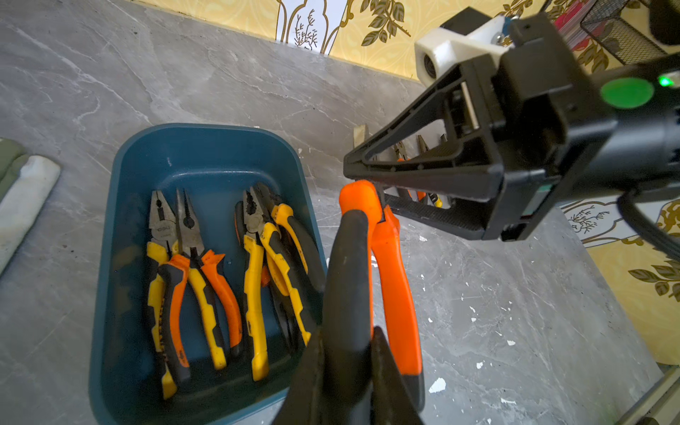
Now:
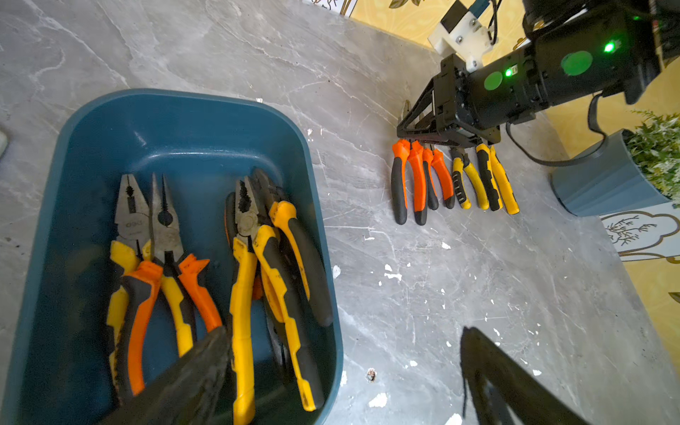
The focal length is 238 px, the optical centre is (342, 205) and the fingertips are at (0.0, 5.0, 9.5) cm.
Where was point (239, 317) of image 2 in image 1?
[252, 295]
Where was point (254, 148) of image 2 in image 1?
[255, 166]
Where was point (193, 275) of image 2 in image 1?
[213, 265]
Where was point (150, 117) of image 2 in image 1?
[172, 145]
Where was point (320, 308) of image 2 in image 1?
[316, 278]
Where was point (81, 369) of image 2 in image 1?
[132, 338]
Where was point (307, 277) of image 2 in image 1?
[305, 257]
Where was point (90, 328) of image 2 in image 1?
[135, 308]
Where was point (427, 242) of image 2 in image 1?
[406, 236]
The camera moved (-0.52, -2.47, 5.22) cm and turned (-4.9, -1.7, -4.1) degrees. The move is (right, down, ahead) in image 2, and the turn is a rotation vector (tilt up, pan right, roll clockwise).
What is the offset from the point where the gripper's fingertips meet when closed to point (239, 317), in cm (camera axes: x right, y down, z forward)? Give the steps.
Same point in image 1: (252, 295)
Lens distortion: small
With the camera's turn undone = (252, 295) rotated by (4.9, 1.7, 4.1) degrees = (257, 266)
Shift in y = 266 - 317 = -51 px
Pixels from centre = 266 - 205 = 61 px
Depth = (focal length * move down - pixels from centre * move ahead) / shift = (238 * (-2.47) - 61 * 5.22) / (-51) = (-587.86 - 318.42) / (-51) = -906.28 / (-51) = 17.8 cm
Right of the camera: about -7.7 cm
Down from the camera: about 7.9 cm
Offset = (right, down, depth) - fingertips = (-7.7, 7.9, 17.8) - (0.0, 5.0, 9.5) = (-7.7, 2.9, 8.3) cm
Between the fingers? no
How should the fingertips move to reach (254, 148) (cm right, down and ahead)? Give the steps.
Same point in image 1: (255, 166)
Lens distortion: small
With the camera's turn undone = (255, 166) rotated by (4.9, 1.7, 4.1) degrees = (265, 139)
Shift in x = 265 - 254 = 11 px
Pixels from centre = 265 - 342 = -77 px
Depth = (focal length * move right - pixels from centre * move ahead) / shift = (238 * (-0.52) - (-77) * 5.22) / 11 = (-123.76 - (-401.94)) / 11 = 278.18 / 11 = 25.3 cm
Right of the camera: about -9.4 cm
Down from the camera: about -5.6 cm
Offset = (right, down, depth) - fingertips = (-9.4, -5.6, 25.3) - (0.0, 5.0, 9.5) = (-9.4, -10.6, 15.8) cm
Between the fingers? no
